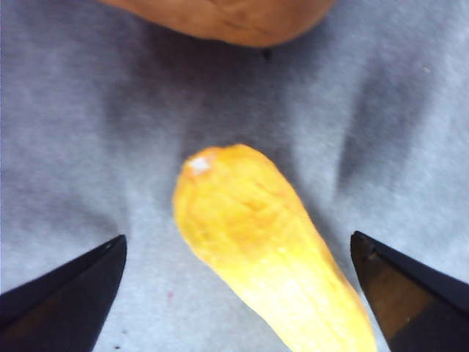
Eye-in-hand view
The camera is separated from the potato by 8.3 centimeters.
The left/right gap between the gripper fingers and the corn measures 0.8 centimeters right.
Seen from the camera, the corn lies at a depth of 10.4 centimeters.
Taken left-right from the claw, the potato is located 0.3 centimeters left.
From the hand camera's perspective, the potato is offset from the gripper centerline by 7.9 centimeters up.
